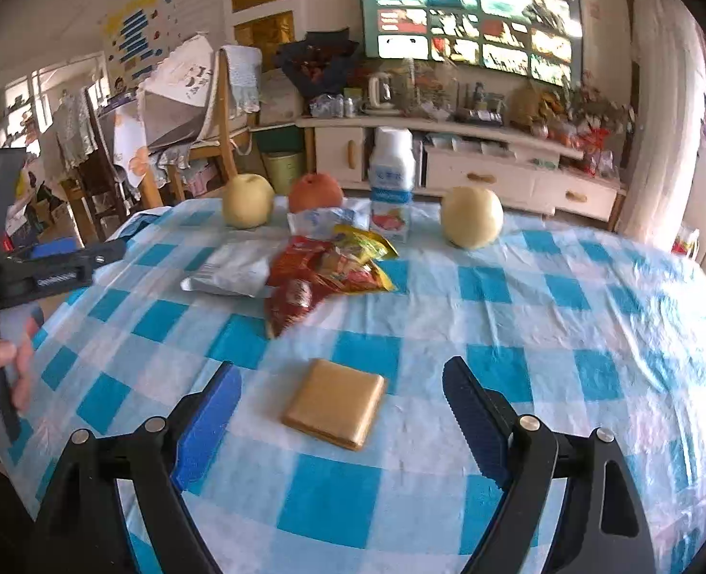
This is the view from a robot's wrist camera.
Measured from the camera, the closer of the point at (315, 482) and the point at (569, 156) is the point at (315, 482).
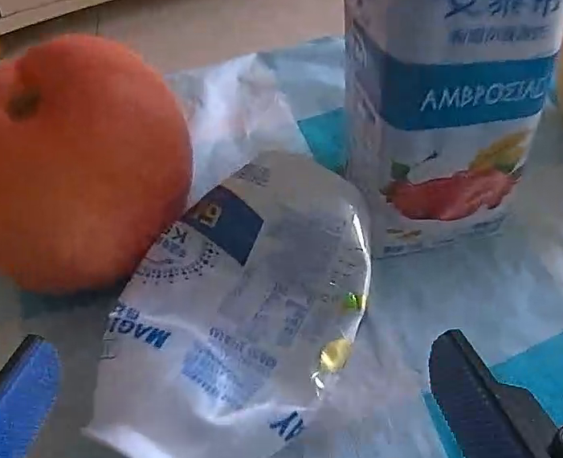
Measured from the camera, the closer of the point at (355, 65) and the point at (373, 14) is the point at (373, 14).
